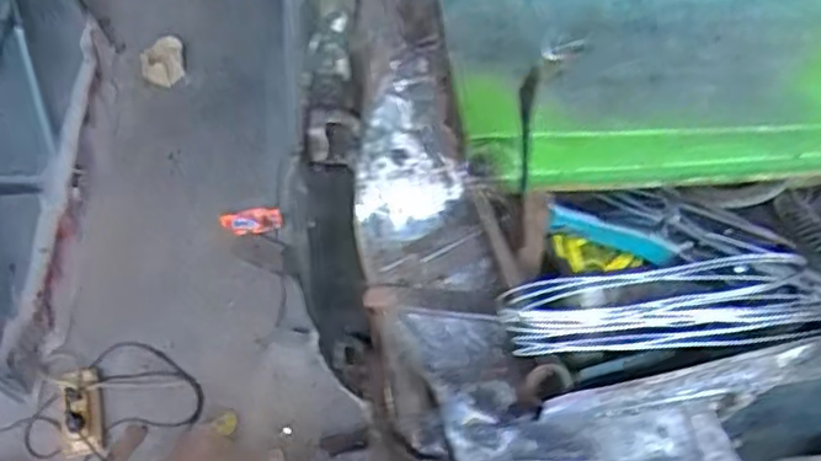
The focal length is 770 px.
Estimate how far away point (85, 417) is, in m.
1.593
